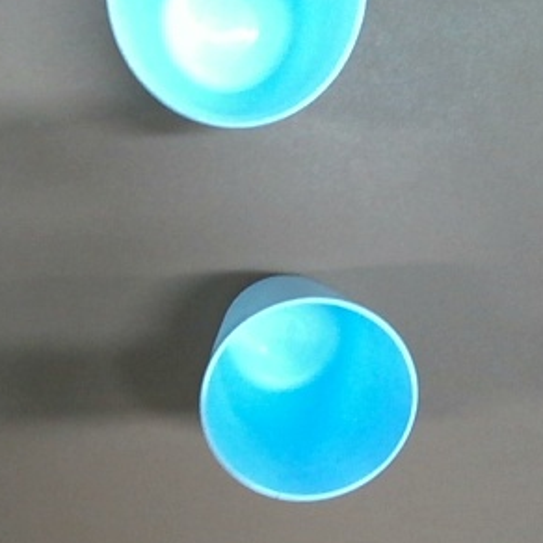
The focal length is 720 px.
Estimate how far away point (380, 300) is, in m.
0.33
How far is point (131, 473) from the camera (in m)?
0.35
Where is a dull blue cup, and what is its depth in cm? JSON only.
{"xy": [235, 2], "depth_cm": 28.5}
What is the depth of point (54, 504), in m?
0.35
